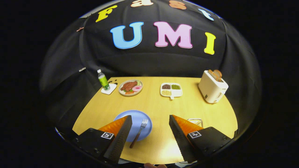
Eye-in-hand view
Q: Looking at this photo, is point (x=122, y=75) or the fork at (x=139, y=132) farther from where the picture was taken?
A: Point (x=122, y=75)
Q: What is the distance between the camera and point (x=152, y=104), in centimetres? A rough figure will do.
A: 45 cm
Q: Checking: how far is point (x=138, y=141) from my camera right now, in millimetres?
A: 254 mm
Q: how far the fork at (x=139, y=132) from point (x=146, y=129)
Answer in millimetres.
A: 39 mm
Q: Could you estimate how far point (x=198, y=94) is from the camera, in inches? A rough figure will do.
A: 19 in
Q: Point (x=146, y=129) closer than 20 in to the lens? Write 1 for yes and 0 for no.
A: 1
